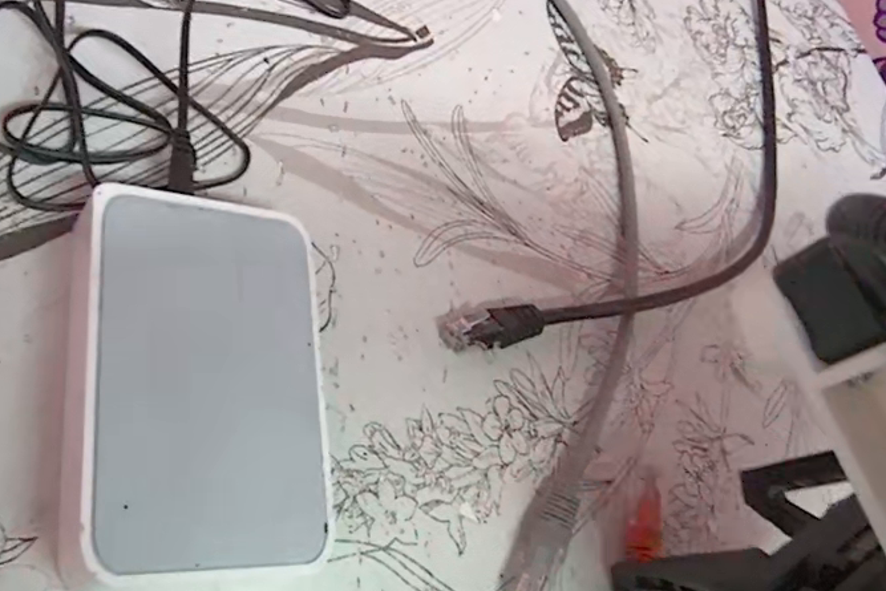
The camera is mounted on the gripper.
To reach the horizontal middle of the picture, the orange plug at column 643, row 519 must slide left.
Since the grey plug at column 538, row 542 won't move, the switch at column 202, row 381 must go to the right in the image to meet it.
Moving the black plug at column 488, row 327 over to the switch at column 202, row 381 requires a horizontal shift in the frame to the left.
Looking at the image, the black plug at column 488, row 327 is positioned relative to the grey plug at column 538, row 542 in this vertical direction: up.
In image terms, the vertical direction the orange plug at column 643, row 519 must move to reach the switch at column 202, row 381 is up.
